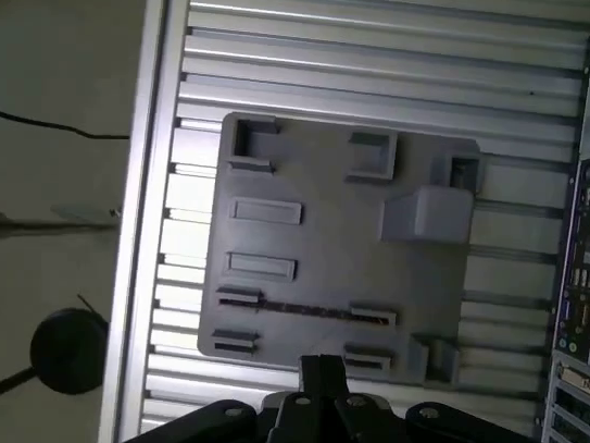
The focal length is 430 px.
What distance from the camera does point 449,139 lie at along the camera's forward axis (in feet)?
1.196

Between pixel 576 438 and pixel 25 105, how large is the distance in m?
1.398

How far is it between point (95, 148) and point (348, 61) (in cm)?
101.7

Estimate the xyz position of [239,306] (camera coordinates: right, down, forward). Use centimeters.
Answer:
(-4.6, 7.0, 35.0)

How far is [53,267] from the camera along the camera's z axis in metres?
1.180

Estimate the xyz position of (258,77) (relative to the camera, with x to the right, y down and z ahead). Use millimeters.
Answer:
(-32, -123, 373)

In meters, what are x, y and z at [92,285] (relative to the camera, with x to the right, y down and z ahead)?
(-0.566, 0.180, 1.178)

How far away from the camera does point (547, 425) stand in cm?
34.5

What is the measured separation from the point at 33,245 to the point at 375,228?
115.2 cm

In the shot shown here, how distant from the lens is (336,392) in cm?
13.2

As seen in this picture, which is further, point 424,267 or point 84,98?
point 84,98

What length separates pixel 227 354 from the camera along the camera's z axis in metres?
0.348

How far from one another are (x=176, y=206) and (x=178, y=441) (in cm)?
29.3

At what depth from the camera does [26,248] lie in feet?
3.881

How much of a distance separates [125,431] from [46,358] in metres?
0.960

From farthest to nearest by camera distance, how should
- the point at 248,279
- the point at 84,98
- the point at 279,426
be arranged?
the point at 84,98 → the point at 248,279 → the point at 279,426

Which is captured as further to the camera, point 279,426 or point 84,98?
point 84,98

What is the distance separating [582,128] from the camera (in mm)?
362

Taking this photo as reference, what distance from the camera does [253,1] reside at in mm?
374

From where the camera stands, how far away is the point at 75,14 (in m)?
1.200

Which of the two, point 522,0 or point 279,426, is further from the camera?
point 522,0

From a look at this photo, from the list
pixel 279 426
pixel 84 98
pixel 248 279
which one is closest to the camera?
pixel 279 426

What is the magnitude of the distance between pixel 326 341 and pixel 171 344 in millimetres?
135
